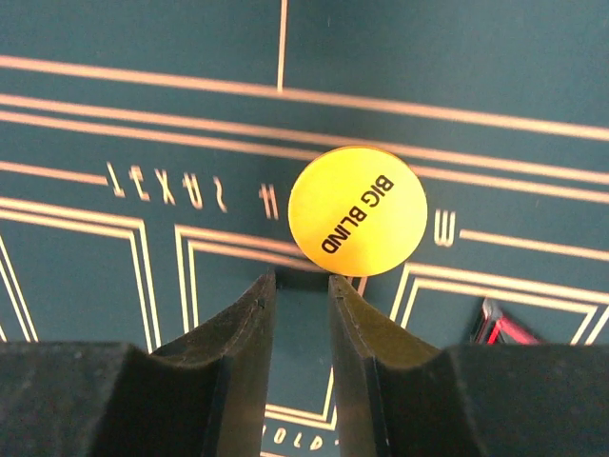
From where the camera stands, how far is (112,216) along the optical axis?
0.498ft

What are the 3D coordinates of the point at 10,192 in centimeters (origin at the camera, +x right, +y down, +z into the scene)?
(-12.3, -1.7, 15.4)

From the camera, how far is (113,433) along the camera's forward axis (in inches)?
1.29

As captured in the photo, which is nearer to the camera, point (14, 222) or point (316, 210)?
point (316, 210)

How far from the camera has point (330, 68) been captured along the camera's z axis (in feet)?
0.371

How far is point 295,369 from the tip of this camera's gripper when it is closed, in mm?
54

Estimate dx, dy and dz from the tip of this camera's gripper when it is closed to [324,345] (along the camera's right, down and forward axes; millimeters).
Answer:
(10, 31, 18)

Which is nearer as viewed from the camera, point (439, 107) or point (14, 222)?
point (439, 107)

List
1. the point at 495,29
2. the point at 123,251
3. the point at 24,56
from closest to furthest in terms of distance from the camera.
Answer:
1. the point at 495,29
2. the point at 24,56
3. the point at 123,251

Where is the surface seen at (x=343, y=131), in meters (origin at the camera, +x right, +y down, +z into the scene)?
(0.012, -0.033, 0.121)

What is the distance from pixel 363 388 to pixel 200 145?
9.9 cm

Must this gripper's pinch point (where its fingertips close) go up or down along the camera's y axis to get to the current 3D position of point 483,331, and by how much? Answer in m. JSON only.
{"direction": "down", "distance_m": 0.020}

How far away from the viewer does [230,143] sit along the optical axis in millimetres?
129

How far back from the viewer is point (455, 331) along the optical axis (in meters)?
0.152

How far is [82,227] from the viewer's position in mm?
157

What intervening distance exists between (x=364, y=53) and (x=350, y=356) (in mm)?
85

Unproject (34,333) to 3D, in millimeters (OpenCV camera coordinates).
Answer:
(-144, 54, 196)

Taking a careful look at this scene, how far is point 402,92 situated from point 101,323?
17.3 cm

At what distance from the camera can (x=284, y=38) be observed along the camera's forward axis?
111 millimetres

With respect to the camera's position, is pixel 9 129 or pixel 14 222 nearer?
pixel 9 129

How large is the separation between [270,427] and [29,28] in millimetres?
204

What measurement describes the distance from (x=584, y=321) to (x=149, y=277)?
0.177 m

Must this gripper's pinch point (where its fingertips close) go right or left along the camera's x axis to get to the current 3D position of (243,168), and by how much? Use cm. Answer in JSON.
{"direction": "left", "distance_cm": 2.1}

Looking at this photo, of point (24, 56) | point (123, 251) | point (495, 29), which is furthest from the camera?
point (123, 251)

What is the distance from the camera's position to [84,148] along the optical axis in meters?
0.139

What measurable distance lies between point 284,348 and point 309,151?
0.307 feet

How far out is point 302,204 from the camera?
5.11 inches
